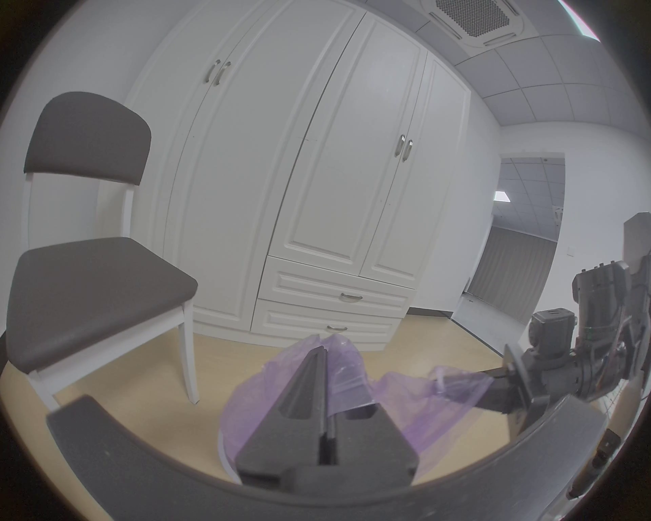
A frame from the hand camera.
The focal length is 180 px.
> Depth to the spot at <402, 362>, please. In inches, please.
~36.8 in
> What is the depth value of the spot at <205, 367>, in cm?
~52.5 cm
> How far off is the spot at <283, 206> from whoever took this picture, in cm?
~59.7 cm
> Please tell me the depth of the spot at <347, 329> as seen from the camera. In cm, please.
~85.3 cm
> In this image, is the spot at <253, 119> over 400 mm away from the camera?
yes
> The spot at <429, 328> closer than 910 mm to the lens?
no
